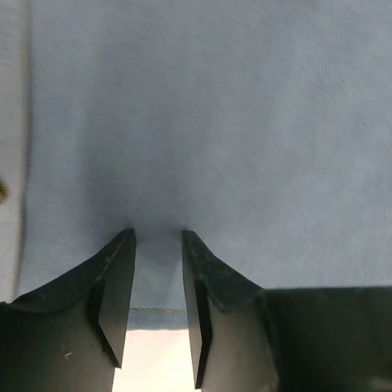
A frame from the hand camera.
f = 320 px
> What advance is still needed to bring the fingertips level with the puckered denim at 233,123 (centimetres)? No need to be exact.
It's 2 centimetres.
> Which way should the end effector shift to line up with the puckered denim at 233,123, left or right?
right
